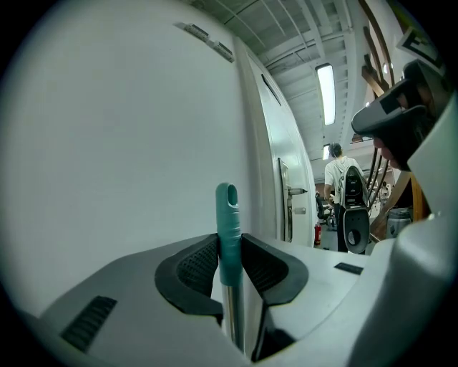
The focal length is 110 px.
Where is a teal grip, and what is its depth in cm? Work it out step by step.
Position in the image: (227, 222)
Edges: (218, 235), (240, 233)
Size in the image = sqrt((240 - 218)^2 + (235 - 233)^2) = 22 px
True size ≈ 2.0 cm
Distance from the camera = focal length * true size / size in the image = 110 * 2.0 / 22 = 10.0 cm
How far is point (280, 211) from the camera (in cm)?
33.7
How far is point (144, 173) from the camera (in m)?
0.084
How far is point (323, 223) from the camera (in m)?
3.240
